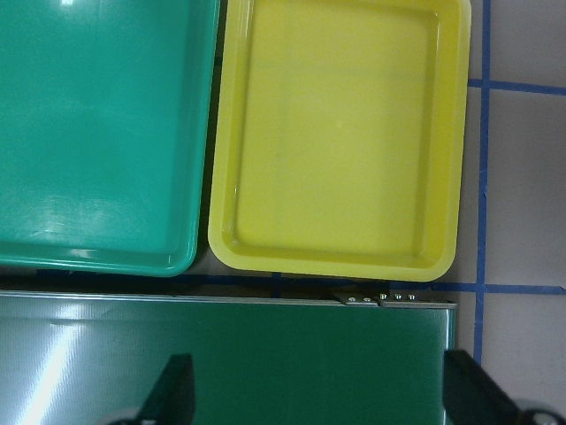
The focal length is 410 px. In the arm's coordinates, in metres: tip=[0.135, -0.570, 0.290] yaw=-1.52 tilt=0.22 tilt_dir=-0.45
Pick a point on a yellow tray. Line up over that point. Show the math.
Yellow tray: pixel (339, 154)
Spot straight below the gripper: (268, 289)
Offset right in the picture: about 0.081 m
Offset up in the picture: about 0.146 m
Picture right, in the arm's axes = (cos(yaw), sin(yaw)) = (cos(-1.52), sin(-1.52)) = (0.051, -0.999)
Picture up, in the arm's axes = (-sin(yaw), cos(yaw)) = (0.999, 0.051)
Move = offset right * picture right + offset up * picture up = 0.081 * (0.051, -0.999) + 0.146 * (0.999, 0.051) = (0.150, -0.073) m
Target = tip + move = (0.135, -0.570) + (0.150, -0.073) = (0.285, -0.643) m
Distance to move = sqrt(0.150^2 + (-0.073)^2) = 0.167 m
Lined up before the move (within 0.02 m)? 0.167 >= 0.02, so no
